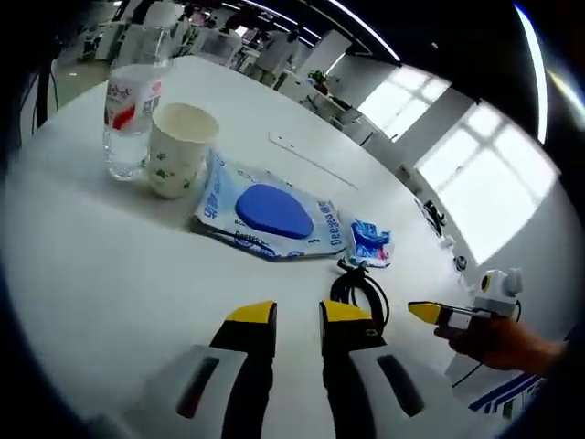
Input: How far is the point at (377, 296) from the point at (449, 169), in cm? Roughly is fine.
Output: About 276 cm
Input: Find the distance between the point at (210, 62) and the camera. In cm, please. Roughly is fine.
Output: About 59 cm
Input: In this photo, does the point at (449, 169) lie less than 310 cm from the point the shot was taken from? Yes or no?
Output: Yes
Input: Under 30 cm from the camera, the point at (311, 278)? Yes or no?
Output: Yes
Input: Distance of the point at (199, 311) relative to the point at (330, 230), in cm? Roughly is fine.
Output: About 21 cm
